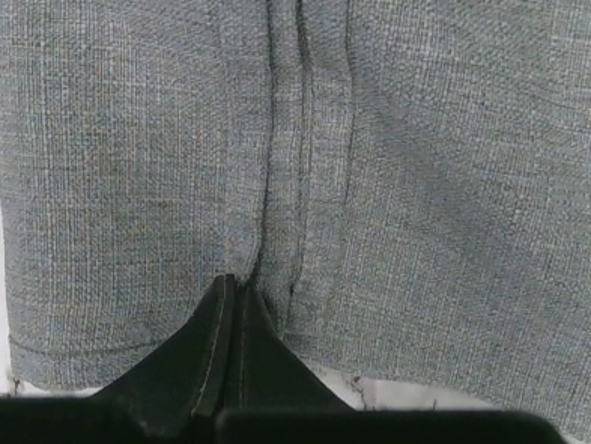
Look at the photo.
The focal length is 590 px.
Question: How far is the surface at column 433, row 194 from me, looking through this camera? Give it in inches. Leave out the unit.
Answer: 5.7

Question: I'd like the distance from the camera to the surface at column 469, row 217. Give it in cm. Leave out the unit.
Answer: 14.4

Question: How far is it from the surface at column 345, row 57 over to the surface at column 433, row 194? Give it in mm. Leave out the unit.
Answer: 39

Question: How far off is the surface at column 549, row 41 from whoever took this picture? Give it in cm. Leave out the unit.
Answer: 13.4

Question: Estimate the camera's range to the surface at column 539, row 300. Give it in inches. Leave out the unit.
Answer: 5.8

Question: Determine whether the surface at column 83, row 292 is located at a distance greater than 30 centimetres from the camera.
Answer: no

